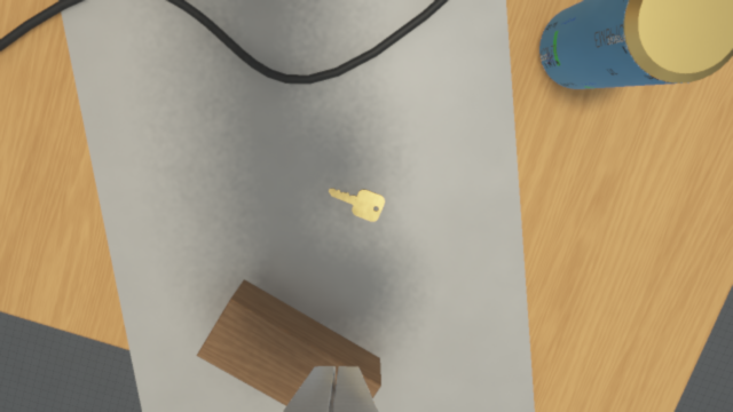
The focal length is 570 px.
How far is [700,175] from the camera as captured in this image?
1.284ft

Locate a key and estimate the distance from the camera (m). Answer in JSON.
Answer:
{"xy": [362, 203], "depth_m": 0.391}

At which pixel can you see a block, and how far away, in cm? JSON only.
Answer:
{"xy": [278, 346], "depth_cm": 36.8}

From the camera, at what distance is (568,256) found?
1.318ft

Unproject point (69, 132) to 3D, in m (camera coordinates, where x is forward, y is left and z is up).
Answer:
(0.387, 0.200, 0.050)

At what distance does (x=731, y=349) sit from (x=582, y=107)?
3.602 ft

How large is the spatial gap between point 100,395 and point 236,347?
3.408 feet

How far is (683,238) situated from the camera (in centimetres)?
39.9

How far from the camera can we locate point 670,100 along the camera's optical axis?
38.2 cm

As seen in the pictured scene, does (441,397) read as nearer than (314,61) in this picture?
No

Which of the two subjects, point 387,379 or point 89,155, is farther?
point 387,379

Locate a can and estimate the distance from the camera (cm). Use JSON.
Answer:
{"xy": [637, 42], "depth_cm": 24.7}

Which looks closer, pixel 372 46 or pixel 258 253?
pixel 372 46

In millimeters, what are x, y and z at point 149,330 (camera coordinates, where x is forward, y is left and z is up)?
(411, 155, -89)

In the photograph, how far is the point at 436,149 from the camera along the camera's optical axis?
387 millimetres

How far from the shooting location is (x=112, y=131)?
38.5cm

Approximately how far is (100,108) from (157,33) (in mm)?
63

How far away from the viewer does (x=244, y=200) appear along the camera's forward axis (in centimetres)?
39.4

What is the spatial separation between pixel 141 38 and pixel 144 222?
0.123m

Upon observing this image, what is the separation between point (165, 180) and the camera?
1.284ft
